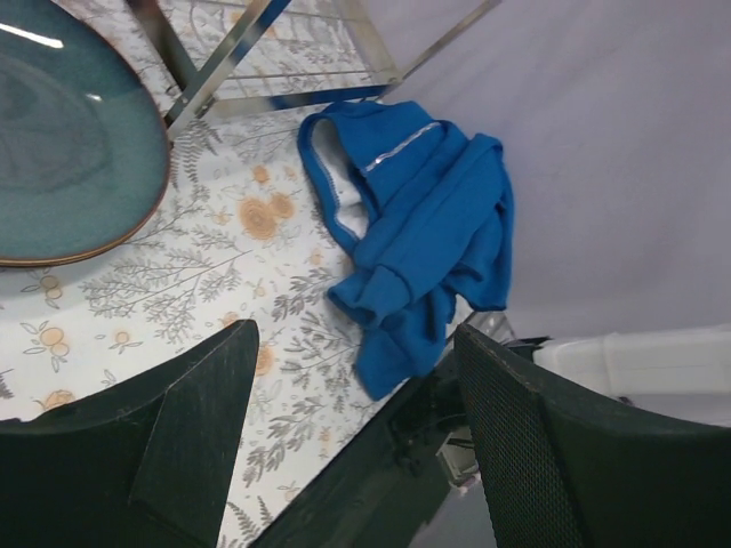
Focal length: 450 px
less depth (the point at (x=454, y=72) vs the point at (x=436, y=323)) = the point at (x=436, y=323)
depth at the point at (x=338, y=155) = 552mm
farthest of the point at (x=478, y=89) and the point at (x=362, y=385) = the point at (x=478, y=89)
the point at (x=561, y=75) depth from viewpoint = 622mm
the point at (x=672, y=279) range from camera = 623mm
